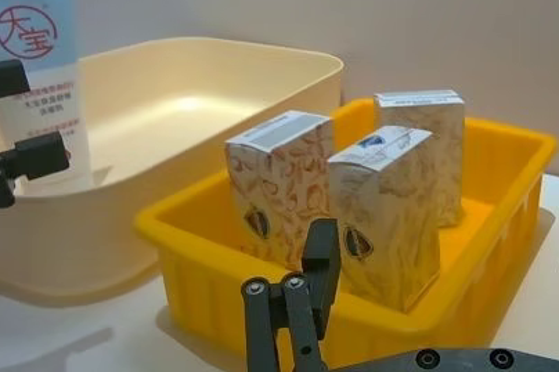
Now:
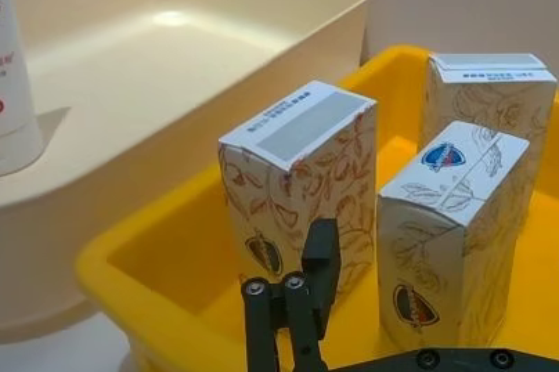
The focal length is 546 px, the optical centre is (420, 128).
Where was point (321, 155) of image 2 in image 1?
[292, 148]
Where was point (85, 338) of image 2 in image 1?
[132, 301]
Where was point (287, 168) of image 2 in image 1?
[268, 151]
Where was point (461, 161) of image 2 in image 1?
[382, 142]
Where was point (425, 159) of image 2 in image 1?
[359, 143]
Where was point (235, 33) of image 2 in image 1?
[240, 110]
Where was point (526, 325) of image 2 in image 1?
[455, 280]
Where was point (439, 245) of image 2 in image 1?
[365, 189]
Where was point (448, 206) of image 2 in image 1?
[369, 163]
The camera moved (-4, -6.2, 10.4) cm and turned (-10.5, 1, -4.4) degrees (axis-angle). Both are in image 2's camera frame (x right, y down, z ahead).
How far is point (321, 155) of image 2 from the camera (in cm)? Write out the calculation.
Same point in image 1: (292, 148)
Lens distortion: small
With the camera's turn undone = (292, 148) rotated by (10.5, -1, 4.4) degrees = (283, 37)
Disparity in y = 37 - 155 = -118 px
Pixels from centre = 37 - 128 = -91 px
Depth = (focal length × move down - pixels from centre × move ahead) / disparity = (546 × (-6.2) - (-91) × 10.4) / (-118) = (-3385.2 - (-946.4)) / (-118) = -2438.8 / (-118) = 20.7 cm
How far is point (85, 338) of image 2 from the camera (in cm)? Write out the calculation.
Same point in image 1: (132, 301)
Lens distortion: small
With the camera's turn undone = (132, 301) rotated by (10.5, -1, 4.4) degrees = (122, 175)
Disparity in y = 175 - 338 = -163 px
Pixels from centre = 175 - 128 = 47 px
Depth = (focal length × move down - pixels from centre × move ahead) / disparity = (546 × (-6.2) - 47 × 10.4) / (-163) = (-3385.2 - 488.8) / (-163) = -3874 / (-163) = 23.8 cm
